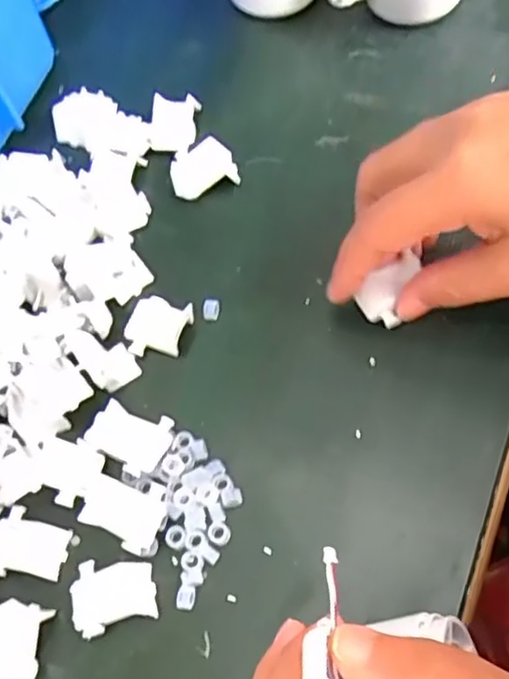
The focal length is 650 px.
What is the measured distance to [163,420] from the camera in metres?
0.29

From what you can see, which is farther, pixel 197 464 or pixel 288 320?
pixel 288 320

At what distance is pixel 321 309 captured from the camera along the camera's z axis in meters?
0.32

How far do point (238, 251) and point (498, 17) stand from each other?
0.691 ft

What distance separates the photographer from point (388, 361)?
0.984 feet

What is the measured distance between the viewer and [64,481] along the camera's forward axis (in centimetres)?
29.3

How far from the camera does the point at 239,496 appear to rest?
276mm

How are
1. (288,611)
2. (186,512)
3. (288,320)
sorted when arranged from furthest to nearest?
(288,320)
(186,512)
(288,611)

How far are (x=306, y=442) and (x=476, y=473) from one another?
0.08 m

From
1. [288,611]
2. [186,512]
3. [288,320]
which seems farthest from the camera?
[288,320]

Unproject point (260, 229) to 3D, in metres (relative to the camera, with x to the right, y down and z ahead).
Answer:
(0.005, -0.053, 0.352)

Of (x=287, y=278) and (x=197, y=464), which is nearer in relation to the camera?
(x=197, y=464)

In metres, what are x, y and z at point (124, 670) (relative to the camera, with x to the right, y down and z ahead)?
(-0.053, 0.135, 0.253)

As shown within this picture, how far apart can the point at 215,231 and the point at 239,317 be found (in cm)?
5.4

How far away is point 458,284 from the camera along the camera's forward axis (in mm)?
275

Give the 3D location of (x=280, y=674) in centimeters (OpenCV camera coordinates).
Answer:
(0.7, 9.7, 17.5)

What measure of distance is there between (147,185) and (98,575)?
208 millimetres

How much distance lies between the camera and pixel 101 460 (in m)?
0.29

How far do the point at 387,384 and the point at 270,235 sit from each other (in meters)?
0.10

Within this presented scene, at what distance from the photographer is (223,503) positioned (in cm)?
27.8

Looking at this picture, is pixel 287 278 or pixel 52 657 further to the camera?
pixel 287 278

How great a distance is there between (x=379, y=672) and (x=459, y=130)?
193 mm

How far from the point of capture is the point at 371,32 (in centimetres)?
40.5
